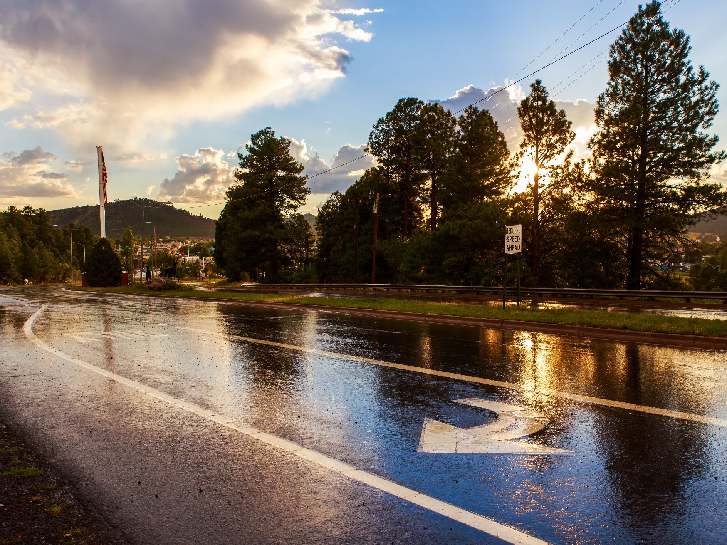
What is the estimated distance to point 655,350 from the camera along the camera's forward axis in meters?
10.5

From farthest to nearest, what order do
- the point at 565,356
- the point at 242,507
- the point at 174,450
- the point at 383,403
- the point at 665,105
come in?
the point at 665,105
the point at 565,356
the point at 383,403
the point at 174,450
the point at 242,507

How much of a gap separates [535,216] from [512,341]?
997 inches

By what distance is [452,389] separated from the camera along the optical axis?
7107mm

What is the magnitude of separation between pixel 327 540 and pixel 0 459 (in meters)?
3.42

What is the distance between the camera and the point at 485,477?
4069 millimetres

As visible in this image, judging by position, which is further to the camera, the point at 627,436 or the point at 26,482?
the point at 627,436

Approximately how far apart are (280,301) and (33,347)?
14074 millimetres

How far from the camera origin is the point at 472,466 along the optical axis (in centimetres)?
431

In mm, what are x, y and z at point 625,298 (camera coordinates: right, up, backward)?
(14175, -1419, -26424)

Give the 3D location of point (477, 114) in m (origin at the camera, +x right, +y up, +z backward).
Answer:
(10.16, 14.07, -43.79)

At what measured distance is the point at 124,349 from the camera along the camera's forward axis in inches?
419

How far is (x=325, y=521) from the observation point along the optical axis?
3.38m

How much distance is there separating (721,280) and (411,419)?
130ft

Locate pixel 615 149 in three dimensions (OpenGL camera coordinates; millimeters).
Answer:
(15764, 7688, -30521)

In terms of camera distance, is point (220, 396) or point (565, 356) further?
point (565, 356)

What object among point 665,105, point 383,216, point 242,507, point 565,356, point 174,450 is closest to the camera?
point 242,507

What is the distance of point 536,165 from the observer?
115 feet

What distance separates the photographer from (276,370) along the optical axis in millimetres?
8536

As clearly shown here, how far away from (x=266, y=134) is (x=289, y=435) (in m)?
57.3

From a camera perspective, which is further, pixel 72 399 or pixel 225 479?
pixel 72 399

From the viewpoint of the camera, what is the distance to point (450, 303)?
72.4 ft

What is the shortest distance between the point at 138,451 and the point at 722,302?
91.2ft
